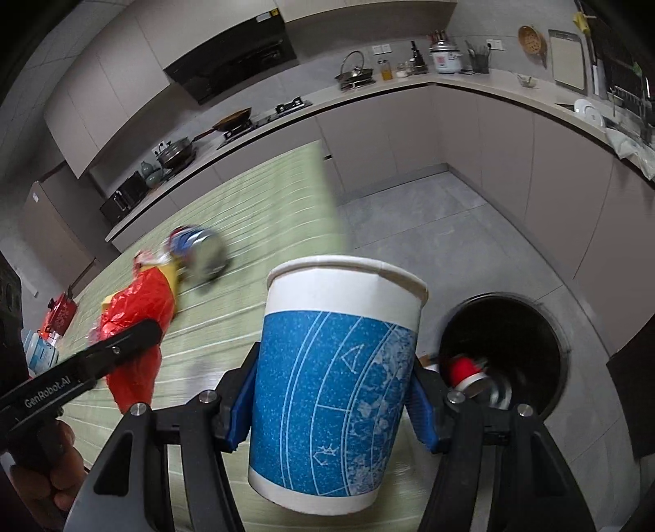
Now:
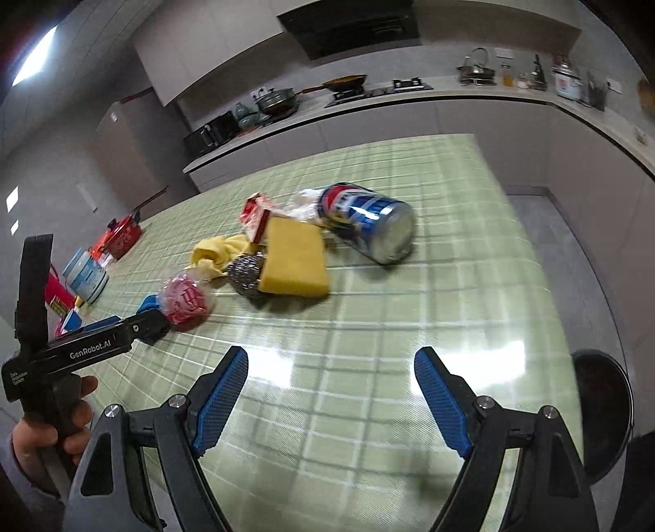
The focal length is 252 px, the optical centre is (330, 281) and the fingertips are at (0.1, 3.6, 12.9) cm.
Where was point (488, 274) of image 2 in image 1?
[281, 261]
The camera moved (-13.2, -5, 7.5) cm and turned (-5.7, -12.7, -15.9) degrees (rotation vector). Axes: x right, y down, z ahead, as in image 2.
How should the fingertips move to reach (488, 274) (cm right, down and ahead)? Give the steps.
Match in image 1: (281, 261)
Lens distortion: too large to triangulate
Depth by eye: about 20.6 cm
Right of the camera: about 15.1 cm
Down from the camera: about -0.6 cm
From the fingertips = (right, down, depth) - fingertips = (15.1, -0.6, 20.6) - (0.1, 3.6, 12.9) = (15.0, -4.2, 7.7) cm
If I closed now, would that point be between the fingertips? no
